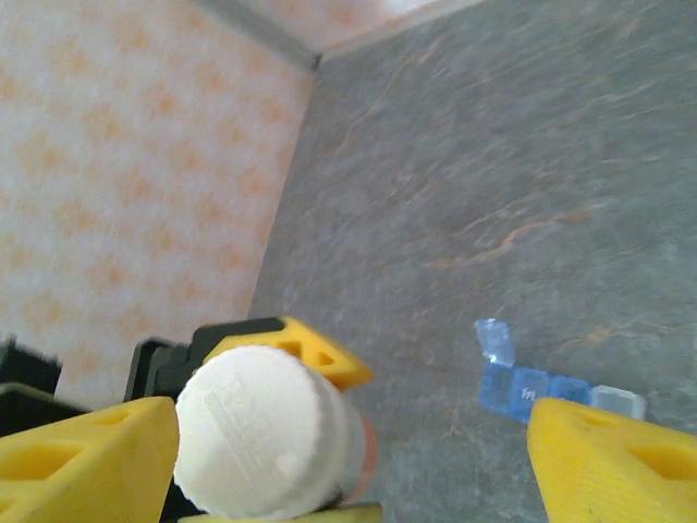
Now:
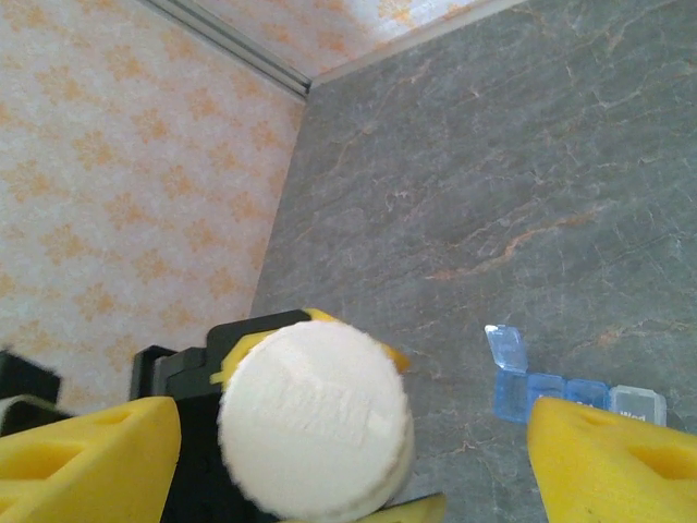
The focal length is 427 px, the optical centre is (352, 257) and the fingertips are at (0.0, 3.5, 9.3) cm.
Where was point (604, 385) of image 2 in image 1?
[587, 383]
